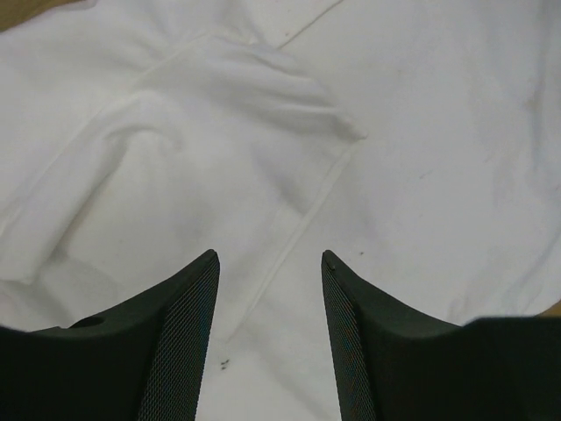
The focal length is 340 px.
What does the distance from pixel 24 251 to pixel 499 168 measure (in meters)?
0.33

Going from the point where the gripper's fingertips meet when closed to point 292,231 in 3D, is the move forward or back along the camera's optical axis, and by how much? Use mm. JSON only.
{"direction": "forward", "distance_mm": 92}

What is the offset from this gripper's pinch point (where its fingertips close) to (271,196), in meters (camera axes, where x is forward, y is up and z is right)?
(0.084, 0.031, -0.001)

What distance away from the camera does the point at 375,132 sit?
0.23 metres

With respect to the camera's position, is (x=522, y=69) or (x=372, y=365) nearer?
(x=372, y=365)

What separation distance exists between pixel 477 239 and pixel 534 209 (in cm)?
5.1

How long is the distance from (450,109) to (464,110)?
0.43 inches

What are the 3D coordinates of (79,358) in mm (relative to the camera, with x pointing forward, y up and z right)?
(48, -20, -29)

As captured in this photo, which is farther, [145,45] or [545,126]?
[545,126]

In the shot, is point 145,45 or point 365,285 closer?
point 365,285

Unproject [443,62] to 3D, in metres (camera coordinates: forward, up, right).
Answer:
(0.231, 0.103, 0.109)

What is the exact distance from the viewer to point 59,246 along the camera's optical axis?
22.1 cm

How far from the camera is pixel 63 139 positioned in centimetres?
20.8

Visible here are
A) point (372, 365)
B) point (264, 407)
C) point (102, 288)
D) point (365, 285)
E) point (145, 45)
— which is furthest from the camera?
point (264, 407)

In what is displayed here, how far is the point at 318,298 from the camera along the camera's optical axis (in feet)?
0.84

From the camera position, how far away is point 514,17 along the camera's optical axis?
231mm

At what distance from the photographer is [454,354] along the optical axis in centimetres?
3.9

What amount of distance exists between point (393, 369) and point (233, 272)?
197mm

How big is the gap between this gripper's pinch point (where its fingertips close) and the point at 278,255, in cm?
9.5

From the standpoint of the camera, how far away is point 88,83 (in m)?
0.20

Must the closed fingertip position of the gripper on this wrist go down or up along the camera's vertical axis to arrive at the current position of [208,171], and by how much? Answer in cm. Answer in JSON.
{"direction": "up", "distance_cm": 4.7}

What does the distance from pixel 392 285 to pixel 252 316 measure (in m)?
0.11

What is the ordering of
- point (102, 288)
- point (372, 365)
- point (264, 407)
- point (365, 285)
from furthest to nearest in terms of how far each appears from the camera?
point (264, 407) → point (102, 288) → point (365, 285) → point (372, 365)

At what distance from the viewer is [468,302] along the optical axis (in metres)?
0.27

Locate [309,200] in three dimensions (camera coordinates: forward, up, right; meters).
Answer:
(0.238, 0.010, 0.019)

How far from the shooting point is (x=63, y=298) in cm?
22.9

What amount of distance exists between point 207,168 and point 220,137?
22 mm
